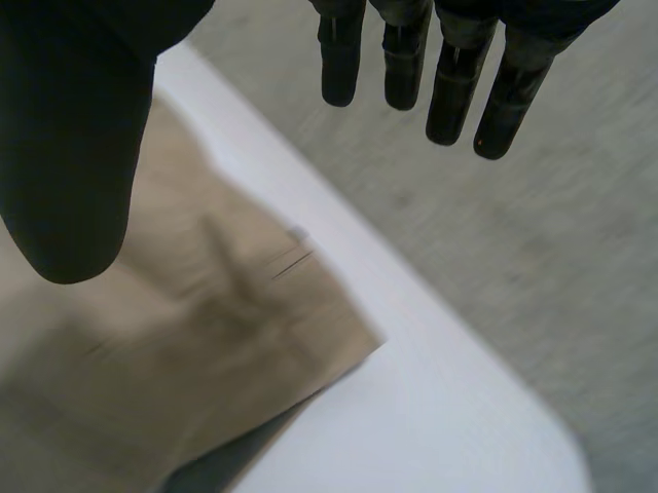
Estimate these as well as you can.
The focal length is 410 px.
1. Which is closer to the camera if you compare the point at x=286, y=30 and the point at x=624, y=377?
point at x=624, y=377
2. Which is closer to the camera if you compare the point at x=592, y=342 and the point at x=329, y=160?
point at x=592, y=342
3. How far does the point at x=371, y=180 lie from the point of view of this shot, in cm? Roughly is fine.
66
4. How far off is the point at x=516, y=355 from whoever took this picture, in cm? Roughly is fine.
62
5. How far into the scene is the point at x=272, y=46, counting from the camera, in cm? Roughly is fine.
69
